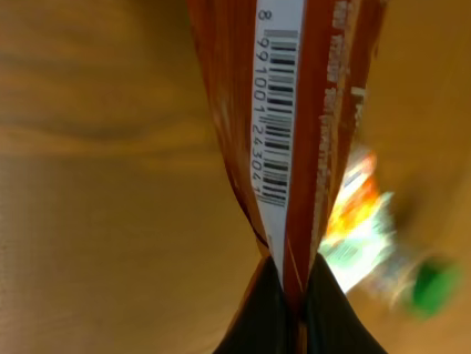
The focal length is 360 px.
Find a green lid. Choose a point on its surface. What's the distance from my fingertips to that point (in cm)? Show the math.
Where the fingertips would meet: at (287, 285), depth ≈ 9.5 cm
Green lid: at (426, 296), depth ≈ 38.1 cm
Forward = object depth - fingertip depth = 38.1 - 9.5 = 28.6 cm
Right of the fingertips ≈ 14.7 cm
Down from the fingertips ≈ 11.9 cm
Total distance = √(forward² + right² + down²) = √(28.6² + 14.7² + 11.9²) = 34.3 cm
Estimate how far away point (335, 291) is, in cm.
7.2
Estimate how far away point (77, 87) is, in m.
0.189
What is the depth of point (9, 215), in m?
0.187
